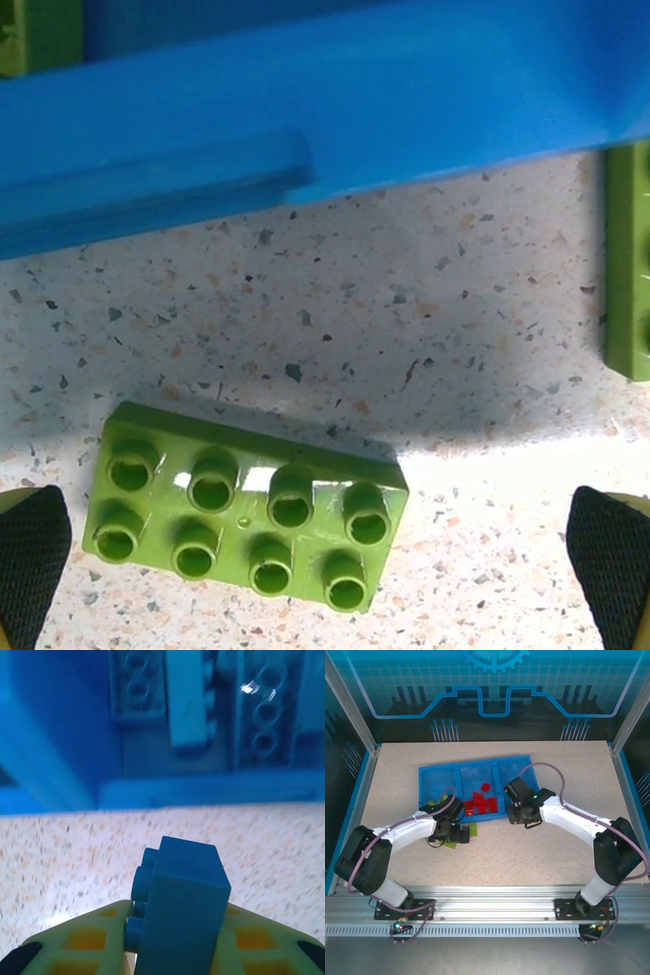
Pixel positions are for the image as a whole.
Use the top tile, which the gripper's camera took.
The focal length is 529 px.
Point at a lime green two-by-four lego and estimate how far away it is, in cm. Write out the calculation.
Location: (244, 508)
Endpoints: (93, 475), (390, 545)
Apparent size = √((390 − 93)² + (545 − 475)²) = 305 px
Real size ≈ 6.3 cm
Distance = focal length × real size / apparent size = 529 × 6.3 / 305 = 10.9 cm
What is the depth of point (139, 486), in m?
0.105
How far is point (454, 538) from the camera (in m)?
0.122
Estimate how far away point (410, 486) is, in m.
0.119
